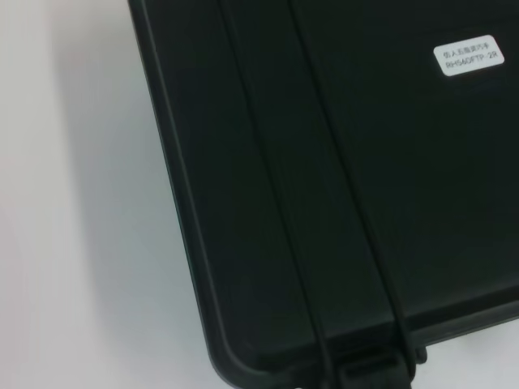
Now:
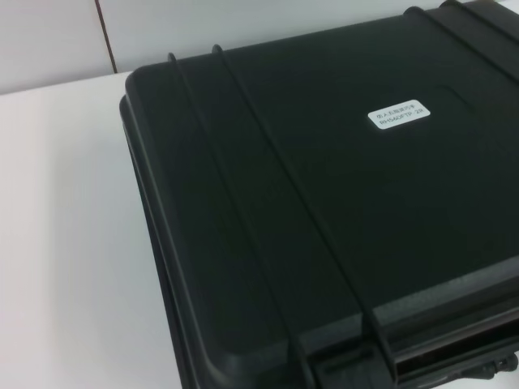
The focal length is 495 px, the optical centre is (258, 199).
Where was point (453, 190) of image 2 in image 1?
out of view
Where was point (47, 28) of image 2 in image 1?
out of view
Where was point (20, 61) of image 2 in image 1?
out of view
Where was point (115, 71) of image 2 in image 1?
out of view
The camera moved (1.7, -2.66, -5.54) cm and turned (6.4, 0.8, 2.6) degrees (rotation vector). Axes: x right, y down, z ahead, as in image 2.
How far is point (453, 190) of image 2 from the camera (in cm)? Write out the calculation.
Match in image 1: out of view, so can't triangulate
Estimated depth ≈ 21.0 cm
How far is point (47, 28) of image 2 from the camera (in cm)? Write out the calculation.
Match in image 1: out of view, so can't triangulate
Estimated depth ≈ 35.3 cm
